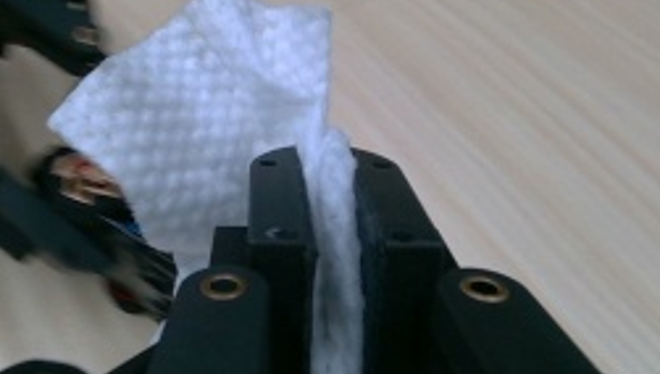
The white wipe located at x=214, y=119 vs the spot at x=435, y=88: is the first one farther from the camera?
no
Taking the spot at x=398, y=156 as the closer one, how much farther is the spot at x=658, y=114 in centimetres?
3.5
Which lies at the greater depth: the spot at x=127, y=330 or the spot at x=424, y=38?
spot at x=424, y=38
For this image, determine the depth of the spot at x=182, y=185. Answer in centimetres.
10.9
